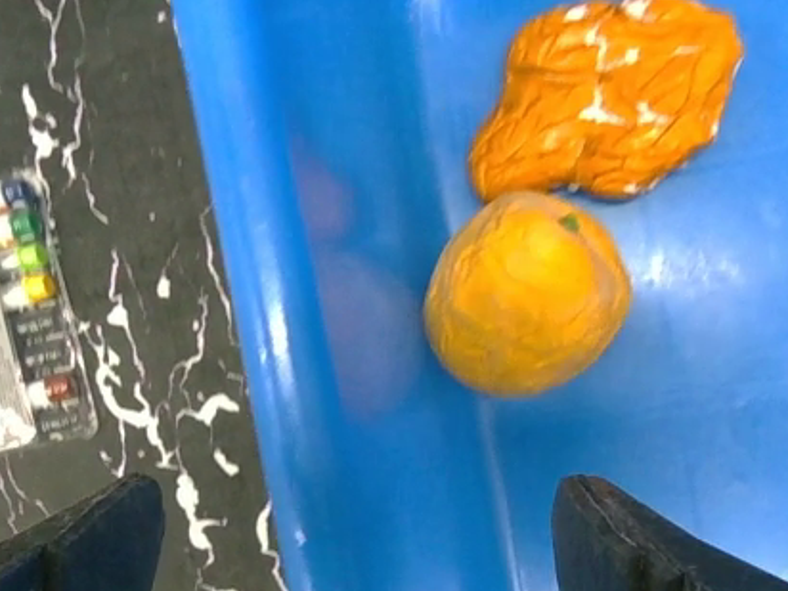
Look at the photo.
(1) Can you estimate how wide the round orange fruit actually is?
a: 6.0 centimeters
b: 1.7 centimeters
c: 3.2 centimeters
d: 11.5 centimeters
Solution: a: 6.0 centimeters
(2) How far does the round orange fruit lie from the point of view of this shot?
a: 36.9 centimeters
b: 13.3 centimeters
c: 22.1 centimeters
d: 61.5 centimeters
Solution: c: 22.1 centimeters
